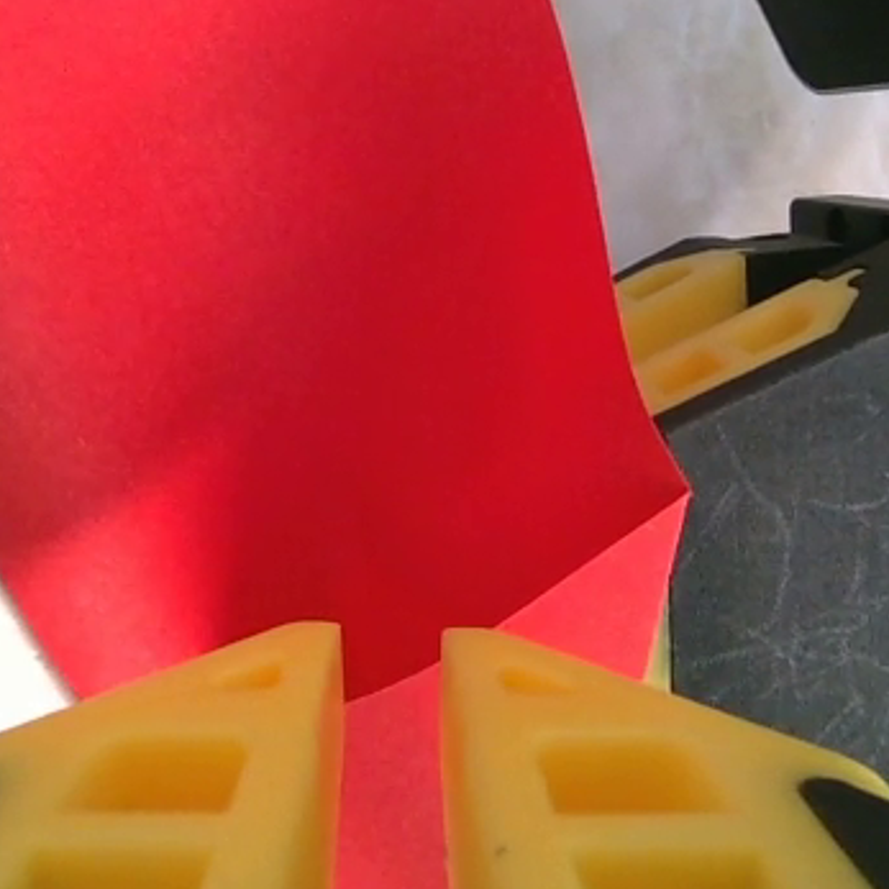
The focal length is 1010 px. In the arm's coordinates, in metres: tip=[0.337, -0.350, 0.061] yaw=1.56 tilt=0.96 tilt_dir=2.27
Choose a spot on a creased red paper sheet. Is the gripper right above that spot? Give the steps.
Creased red paper sheet: pixel (172, 162)
Where the gripper would land: (155, 615)
Error right in the picture ≈ -0.001 m
Error up in the picture ≈ 0.055 m
Picture right, in the arm's axes = (cos(yaw), sin(yaw)) = (cos(1.56), sin(1.56)) = (0.011, 1.000)
Picture up, in the arm's axes = (-sin(yaw), cos(yaw)) = (-1.000, 0.011)
Move = error right · picture right + error up · picture up = -0.001 · (0.011, 1.000) + 0.055 · (-1.000, 0.011) = (-0.055, 0.000) m
New position = tip + move = (0.337, -0.350) + (-0.055, 0.000) = (0.282, -0.350) m
Length of the move = √((-0.055)² + 0.000²) = 0.055 m
Lined up (within 0.02 m)? 0.055 ≥ 0.02, so no
